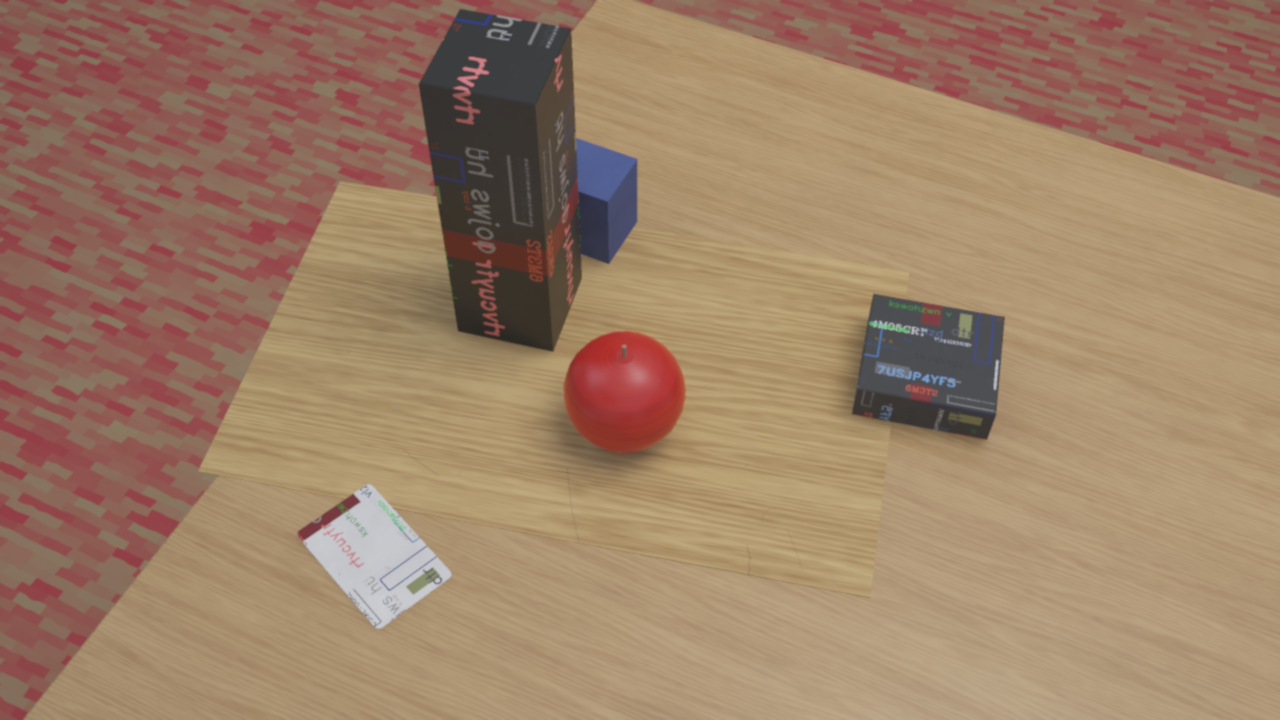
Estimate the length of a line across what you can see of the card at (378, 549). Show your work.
True span ~ 5.3 cm
Endpoints: (338, 584), (407, 525)
Span in the image = sqrt((407 - 338)**2 + (584 - 525)**2) = 91 px
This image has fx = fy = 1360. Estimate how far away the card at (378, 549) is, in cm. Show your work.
Distance = focal length * true span / span in the image = 1360 * 5.3 / 91 = 79.2 cm
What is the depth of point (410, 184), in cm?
226.2
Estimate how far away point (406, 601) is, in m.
0.789
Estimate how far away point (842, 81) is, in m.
1.073
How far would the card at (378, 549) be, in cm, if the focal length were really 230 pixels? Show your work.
Distance = focal length * true span / span in the image = 230 * 5.3 / 91 = 13.4 cm
